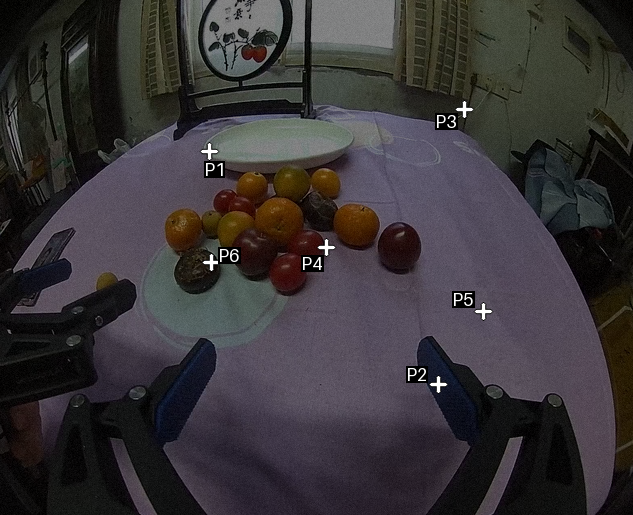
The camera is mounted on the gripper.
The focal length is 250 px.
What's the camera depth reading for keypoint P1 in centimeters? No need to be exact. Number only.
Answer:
36
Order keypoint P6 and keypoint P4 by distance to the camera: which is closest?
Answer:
keypoint P6
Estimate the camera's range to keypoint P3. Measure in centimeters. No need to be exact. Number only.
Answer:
89
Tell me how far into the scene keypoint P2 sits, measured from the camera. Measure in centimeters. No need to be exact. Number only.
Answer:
8
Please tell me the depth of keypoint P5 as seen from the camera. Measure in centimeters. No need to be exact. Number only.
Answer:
18
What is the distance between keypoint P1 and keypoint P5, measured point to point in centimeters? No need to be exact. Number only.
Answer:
43
